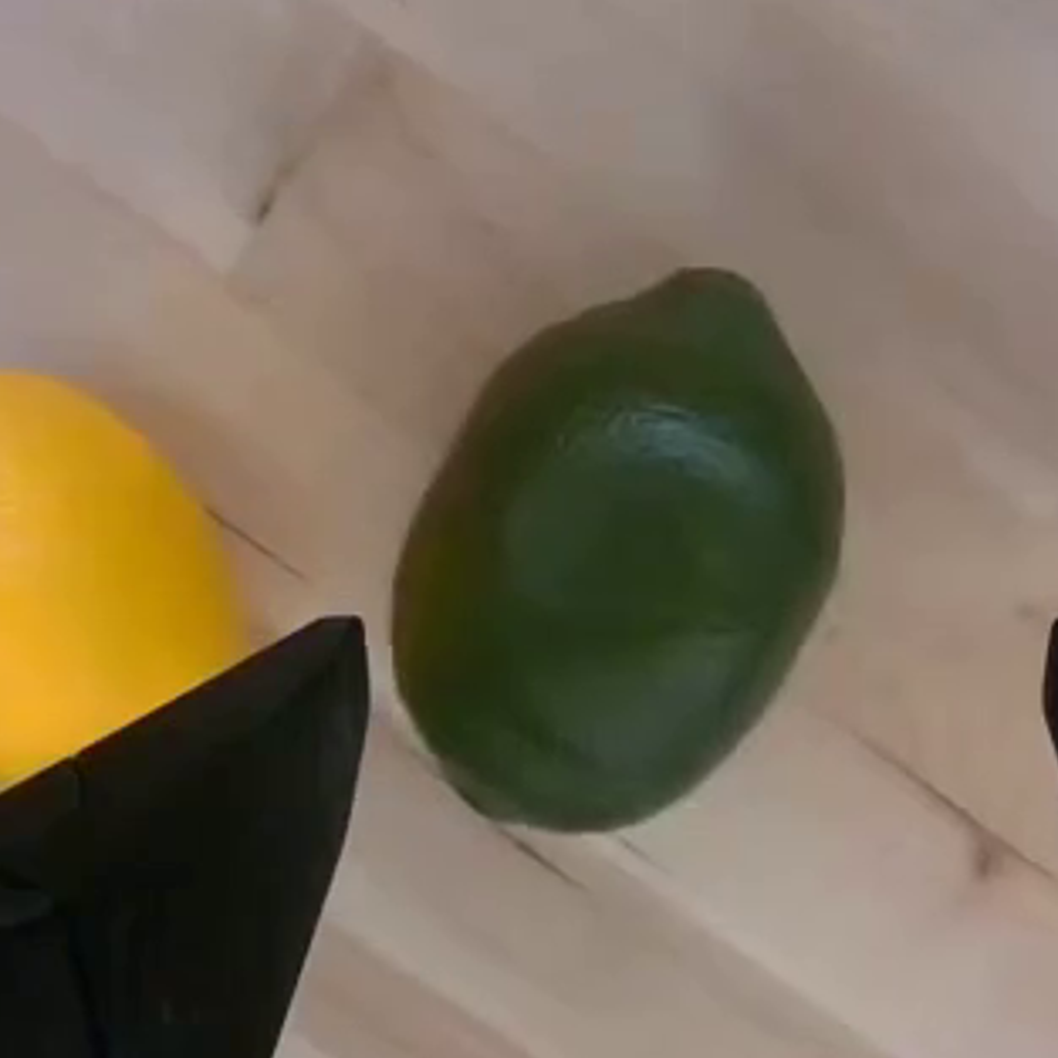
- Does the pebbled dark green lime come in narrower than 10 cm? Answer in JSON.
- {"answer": true}
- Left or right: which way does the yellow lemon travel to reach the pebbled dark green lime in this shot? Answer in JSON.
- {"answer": "right"}
